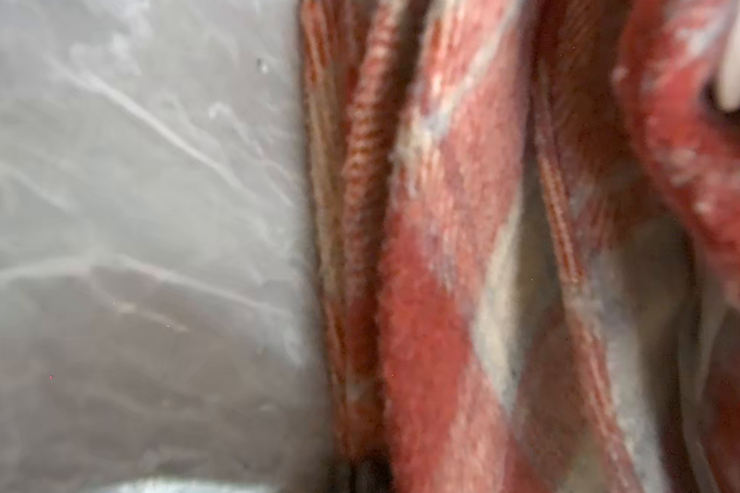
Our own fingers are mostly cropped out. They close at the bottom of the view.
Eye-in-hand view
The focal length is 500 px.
(1) The plaid cloth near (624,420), relative to the gripper: left side or right side? Use a full sentence.
Solution: In the photo, the plaid cloth is found to the right of the gripper.
(2) Do the fingers need to come up or go down in the wrist cam's view to aim at the plaid cloth? Use a full sentence.
Solution: In the wrist camera image, pointing straight at the plaid cloth requires the gripper to move up.
